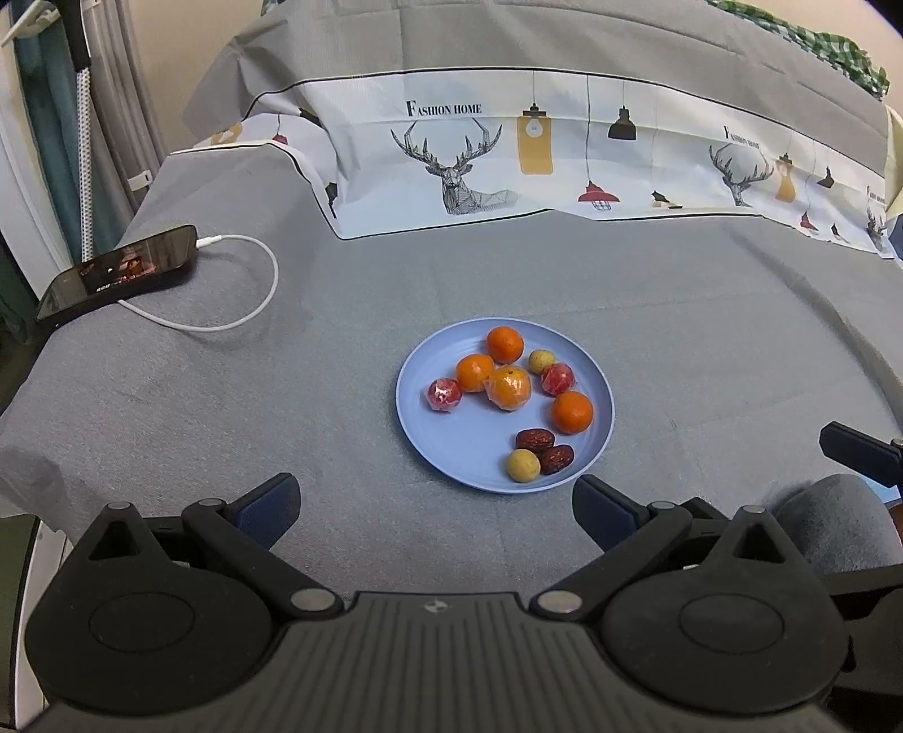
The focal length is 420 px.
hey, quick one: if someone slid the phone over to the grey cloth at (732, 334), would it be getting closer to the camera or farther from it?
farther

If the robot picked up the small yellow fruit at (522, 467), which horizontal direction would it need to carry it to reach the phone?
left

The small yellow fruit at (522, 467) is fixed in place; which horizontal direction should the grey cloth at (732, 334) be shifted to reach it?
left

For a robot that picked up the grey cloth at (732, 334), which way would it carry it to reach the blue plate at (468, 441), left or right in the frame?
left

The plastic-wrapped orange at (509, 388) stays put; if you carried the phone there, would you move it right or left across the image?
right

Does the plastic-wrapped orange at (509, 388) come in narrower than 0.057 m?
yes

